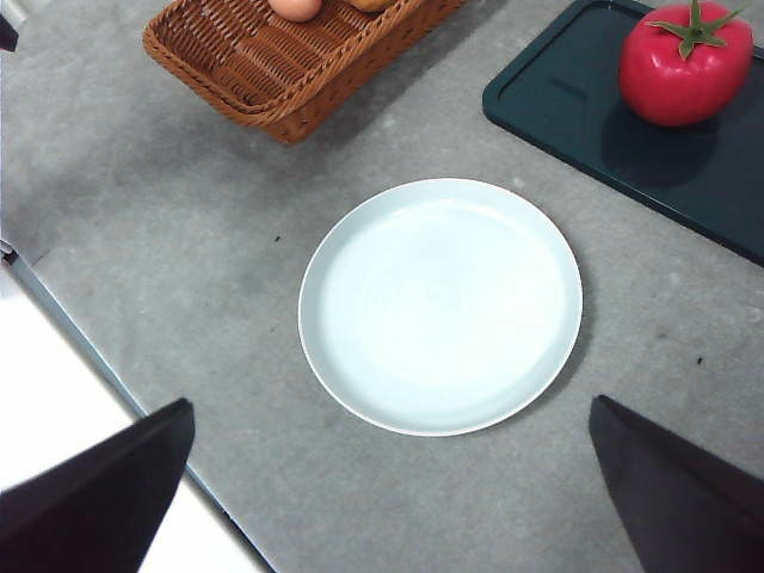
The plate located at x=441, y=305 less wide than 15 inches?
yes

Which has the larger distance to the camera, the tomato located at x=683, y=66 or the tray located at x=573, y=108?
the tray

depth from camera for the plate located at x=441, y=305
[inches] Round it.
around 14 inches

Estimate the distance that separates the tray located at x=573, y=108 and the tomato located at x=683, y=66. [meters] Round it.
around 0.09 meters

